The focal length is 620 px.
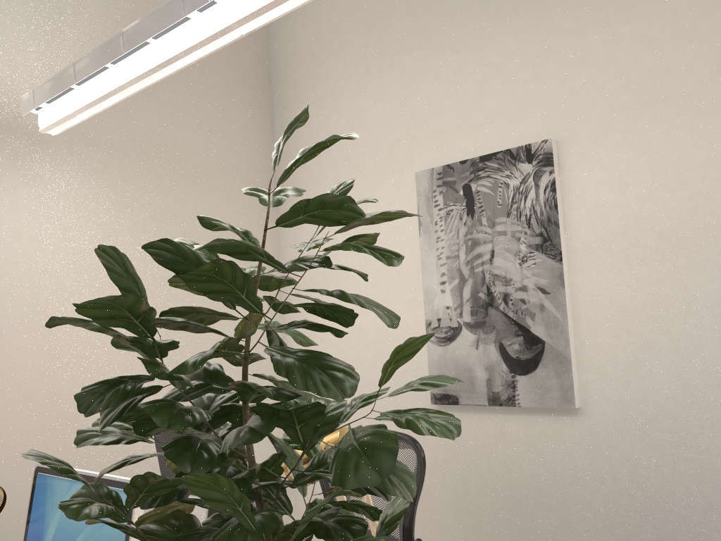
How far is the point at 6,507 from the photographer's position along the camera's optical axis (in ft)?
8.40

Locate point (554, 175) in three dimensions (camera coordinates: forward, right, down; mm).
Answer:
(2752, 855, -460)

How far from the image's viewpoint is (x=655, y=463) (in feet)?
8.20

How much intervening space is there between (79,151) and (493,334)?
2.14m

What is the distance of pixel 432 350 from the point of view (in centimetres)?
312

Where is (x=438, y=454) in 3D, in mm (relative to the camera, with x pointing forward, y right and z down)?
(3136, 391, 873)

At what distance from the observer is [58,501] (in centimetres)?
150

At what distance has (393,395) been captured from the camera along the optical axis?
72cm

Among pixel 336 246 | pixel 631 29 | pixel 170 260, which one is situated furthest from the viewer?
pixel 631 29

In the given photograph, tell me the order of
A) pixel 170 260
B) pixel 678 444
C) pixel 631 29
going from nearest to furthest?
pixel 170 260 → pixel 678 444 → pixel 631 29

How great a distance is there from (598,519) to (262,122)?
2874 mm

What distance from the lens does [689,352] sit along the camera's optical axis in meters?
2.44

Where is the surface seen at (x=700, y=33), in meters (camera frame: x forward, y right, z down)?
(2.45, 1.33, -0.97)

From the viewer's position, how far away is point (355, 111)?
3.55 meters

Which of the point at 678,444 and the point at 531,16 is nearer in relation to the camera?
the point at 678,444

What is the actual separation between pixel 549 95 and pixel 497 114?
0.26m

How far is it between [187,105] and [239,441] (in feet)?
10.4

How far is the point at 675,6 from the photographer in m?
2.51

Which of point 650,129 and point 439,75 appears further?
point 439,75

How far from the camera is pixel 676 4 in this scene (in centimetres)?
251

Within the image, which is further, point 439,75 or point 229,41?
point 439,75

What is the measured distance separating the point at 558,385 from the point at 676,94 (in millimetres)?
1286

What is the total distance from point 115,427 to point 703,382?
2276 mm
